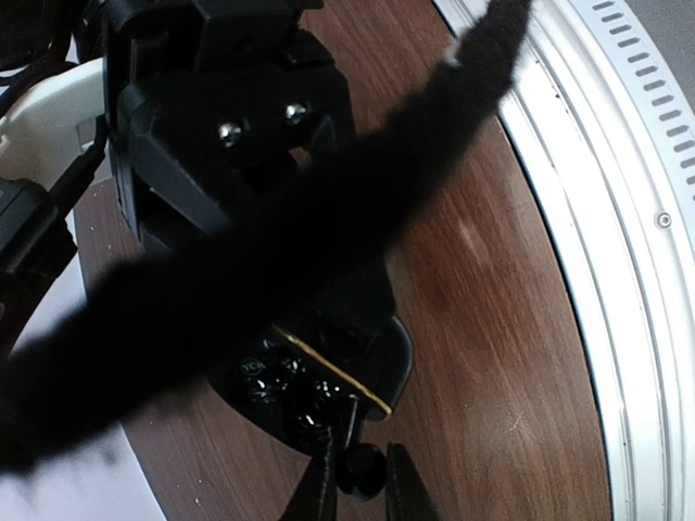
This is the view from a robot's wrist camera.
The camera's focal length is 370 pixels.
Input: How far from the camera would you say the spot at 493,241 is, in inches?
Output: 9.0 in.
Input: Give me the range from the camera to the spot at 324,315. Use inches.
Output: 3.6 in.
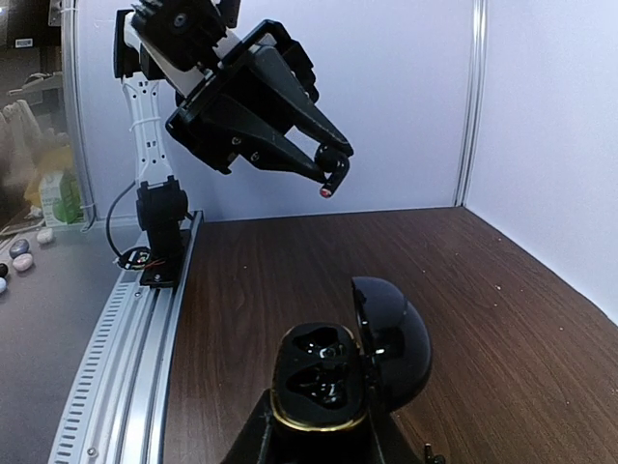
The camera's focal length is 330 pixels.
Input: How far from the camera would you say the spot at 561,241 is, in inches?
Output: 21.7 in.
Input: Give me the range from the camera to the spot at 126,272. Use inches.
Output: 20.4 in.
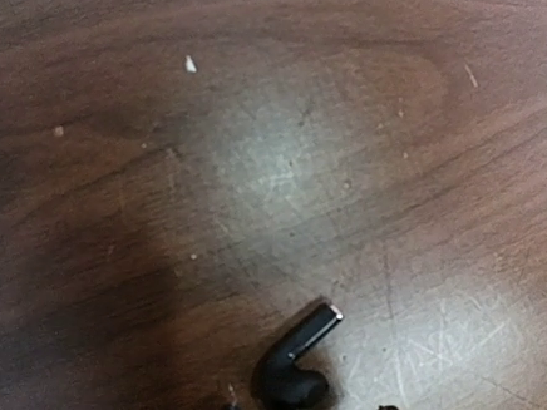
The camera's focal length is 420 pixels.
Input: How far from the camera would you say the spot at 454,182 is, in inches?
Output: 4.7 in.
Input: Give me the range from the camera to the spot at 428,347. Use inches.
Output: 4.5 in.
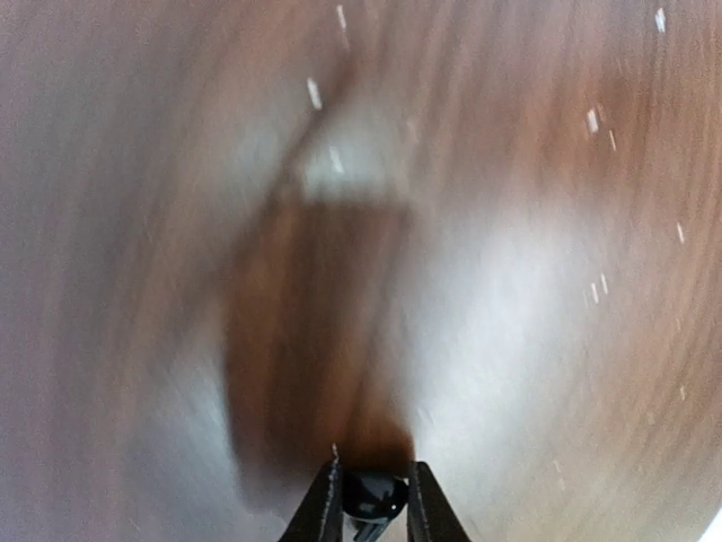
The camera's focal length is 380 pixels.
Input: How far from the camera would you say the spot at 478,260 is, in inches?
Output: 3.5 in.
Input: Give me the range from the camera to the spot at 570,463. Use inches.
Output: 4.1 in.
